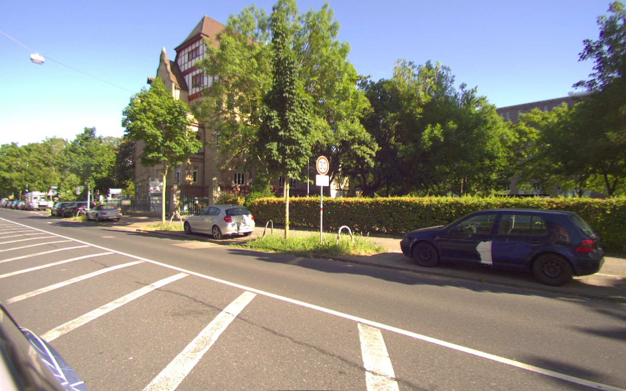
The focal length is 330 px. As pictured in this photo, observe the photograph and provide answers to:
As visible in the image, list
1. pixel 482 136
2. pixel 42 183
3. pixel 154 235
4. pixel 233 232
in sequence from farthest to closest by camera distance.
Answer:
pixel 42 183, pixel 482 136, pixel 154 235, pixel 233 232

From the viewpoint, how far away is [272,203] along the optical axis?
18.4 meters

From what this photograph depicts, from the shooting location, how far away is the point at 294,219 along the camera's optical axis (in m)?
17.4

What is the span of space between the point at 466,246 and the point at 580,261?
6.40 ft

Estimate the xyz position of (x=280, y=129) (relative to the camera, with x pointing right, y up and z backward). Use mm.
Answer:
(-950, 2183, -11316)

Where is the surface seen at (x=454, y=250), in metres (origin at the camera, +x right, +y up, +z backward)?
(3.36, -1.24, -7.45)

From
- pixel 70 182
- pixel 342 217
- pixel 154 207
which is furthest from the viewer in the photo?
pixel 70 182

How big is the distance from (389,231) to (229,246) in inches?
262

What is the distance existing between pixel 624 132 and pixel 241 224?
18867 mm

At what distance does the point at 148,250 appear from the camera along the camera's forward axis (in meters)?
10.5

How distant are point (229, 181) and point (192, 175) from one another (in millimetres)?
4054

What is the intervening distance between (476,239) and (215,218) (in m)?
9.96

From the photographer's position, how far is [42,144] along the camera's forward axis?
74.2 meters

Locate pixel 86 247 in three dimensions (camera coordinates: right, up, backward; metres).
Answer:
(-7.19, -1.67, -10.56)

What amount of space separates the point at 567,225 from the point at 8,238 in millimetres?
18317

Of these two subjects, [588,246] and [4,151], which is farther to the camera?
[4,151]

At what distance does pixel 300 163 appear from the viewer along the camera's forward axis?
1207 centimetres

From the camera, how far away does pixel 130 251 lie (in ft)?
33.2

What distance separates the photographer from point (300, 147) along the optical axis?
11.2 m

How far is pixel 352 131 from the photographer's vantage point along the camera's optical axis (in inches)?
918

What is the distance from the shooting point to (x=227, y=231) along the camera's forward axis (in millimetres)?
13237

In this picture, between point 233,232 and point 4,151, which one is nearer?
point 233,232
